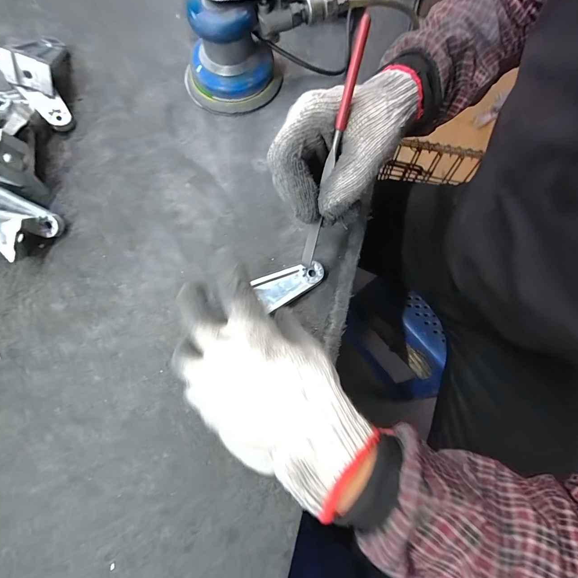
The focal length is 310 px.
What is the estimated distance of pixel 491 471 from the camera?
19.5cm

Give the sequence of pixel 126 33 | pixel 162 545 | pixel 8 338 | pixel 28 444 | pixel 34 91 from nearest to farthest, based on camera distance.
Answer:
pixel 162 545 → pixel 28 444 → pixel 8 338 → pixel 34 91 → pixel 126 33

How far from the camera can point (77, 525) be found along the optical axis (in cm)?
26.5

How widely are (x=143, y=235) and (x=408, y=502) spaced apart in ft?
1.10

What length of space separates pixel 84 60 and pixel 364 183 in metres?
0.44

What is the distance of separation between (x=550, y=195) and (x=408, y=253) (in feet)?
0.86

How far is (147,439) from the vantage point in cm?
28.2

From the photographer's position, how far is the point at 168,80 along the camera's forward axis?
0.41 metres

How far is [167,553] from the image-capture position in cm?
25.5

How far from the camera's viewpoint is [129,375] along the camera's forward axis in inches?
11.74

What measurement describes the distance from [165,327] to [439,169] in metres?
0.79

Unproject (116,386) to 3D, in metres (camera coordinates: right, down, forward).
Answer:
(-0.162, 0.093, 0.295)

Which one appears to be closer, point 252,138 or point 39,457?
point 39,457

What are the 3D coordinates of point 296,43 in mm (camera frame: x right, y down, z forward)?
(11, -322, 409)

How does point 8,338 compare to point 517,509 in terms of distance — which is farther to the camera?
point 8,338

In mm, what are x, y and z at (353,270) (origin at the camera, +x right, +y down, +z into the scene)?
(69, -19, 320)

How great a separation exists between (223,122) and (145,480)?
39.2 cm

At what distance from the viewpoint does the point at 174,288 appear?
322 mm

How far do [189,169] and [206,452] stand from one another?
0.30 metres

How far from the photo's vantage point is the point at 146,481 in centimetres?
27.2

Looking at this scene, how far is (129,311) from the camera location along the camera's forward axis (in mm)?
318

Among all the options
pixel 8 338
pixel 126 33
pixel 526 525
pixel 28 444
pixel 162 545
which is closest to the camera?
pixel 526 525

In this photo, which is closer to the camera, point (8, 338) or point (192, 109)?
point (8, 338)
